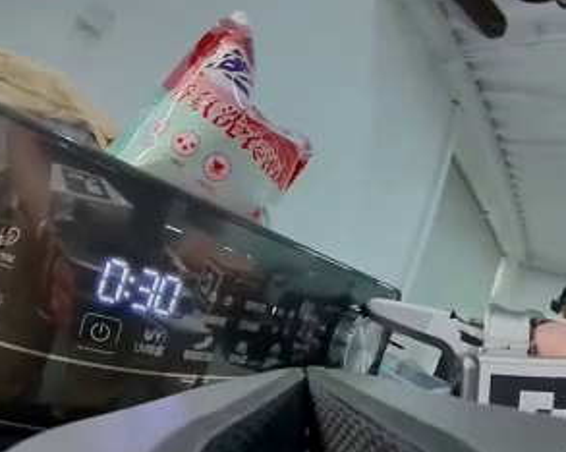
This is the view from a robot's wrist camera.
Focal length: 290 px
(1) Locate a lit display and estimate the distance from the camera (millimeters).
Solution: [138, 288], 130 mm
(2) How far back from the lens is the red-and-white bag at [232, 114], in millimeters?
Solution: 256
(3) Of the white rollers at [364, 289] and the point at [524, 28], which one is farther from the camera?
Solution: Not in frame
